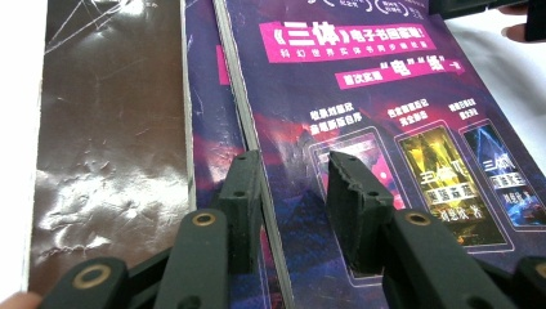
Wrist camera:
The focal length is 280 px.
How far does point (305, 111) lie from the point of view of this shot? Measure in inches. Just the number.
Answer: 4.3
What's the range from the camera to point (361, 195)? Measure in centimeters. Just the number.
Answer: 7.0
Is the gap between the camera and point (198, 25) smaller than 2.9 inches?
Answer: no
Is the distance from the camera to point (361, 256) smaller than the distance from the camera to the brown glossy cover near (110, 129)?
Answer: yes
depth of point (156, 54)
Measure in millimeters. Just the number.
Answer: 135
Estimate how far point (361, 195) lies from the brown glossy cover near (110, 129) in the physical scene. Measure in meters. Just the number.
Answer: 0.100
